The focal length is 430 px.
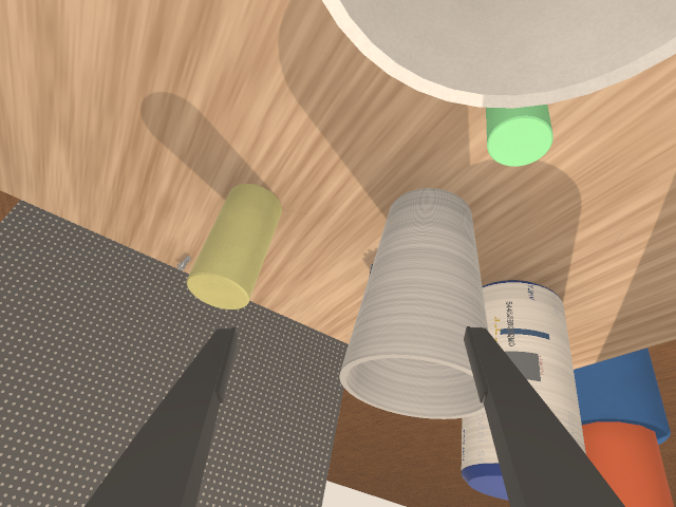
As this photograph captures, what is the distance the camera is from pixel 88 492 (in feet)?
1.714

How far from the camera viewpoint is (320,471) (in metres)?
0.672

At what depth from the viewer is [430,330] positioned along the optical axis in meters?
0.177

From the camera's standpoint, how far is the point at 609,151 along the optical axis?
20.4 centimetres

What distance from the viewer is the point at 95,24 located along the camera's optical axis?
0.203 m

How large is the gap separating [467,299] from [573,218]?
9.4cm

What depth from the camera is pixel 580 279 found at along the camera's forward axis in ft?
0.912

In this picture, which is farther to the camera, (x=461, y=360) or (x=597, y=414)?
(x=597, y=414)

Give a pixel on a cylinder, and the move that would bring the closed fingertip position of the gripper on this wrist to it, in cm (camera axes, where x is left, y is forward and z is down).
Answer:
(519, 134), offset (-6.4, 1.2, -7.3)

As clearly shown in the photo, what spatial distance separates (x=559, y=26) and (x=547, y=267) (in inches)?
8.10

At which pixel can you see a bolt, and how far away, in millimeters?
(184,263), 344 millimeters

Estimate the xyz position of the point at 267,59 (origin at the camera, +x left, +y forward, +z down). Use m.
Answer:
(0.032, 0.200, -0.089)

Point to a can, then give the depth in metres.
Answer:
(541,359), 0.251 metres

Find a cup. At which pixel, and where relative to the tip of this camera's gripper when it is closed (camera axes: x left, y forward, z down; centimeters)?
[419, 312], offset (-3.0, 3.1, -0.3)

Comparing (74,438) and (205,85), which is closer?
(205,85)

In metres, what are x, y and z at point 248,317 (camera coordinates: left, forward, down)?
(0.151, 0.733, 0.108)

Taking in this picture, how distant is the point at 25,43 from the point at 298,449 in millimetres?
617

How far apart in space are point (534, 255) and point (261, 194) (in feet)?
0.564

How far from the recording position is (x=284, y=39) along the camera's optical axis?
19.1 centimetres

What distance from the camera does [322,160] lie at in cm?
24.1

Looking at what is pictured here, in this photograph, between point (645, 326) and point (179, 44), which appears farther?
point (645, 326)
